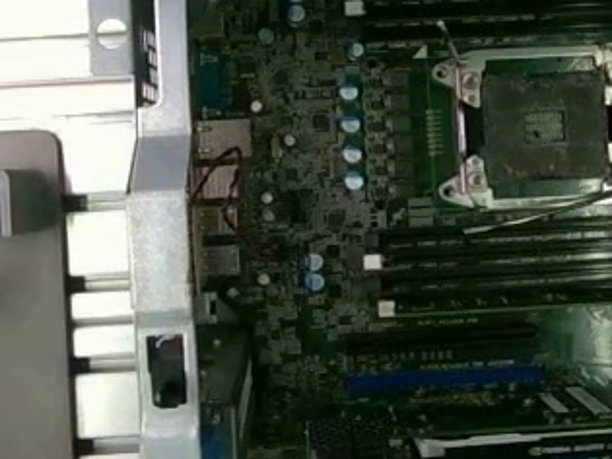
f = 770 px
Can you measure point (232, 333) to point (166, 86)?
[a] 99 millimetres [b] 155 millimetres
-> [b]
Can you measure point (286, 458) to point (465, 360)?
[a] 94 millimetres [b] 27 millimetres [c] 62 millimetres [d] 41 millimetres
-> [a]
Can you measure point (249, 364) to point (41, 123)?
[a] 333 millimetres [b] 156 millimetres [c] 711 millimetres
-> [b]
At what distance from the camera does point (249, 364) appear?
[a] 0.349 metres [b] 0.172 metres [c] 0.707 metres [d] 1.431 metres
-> [a]
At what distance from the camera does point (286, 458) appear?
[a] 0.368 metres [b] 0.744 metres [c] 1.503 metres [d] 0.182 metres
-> [a]
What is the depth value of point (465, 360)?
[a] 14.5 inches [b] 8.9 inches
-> [a]
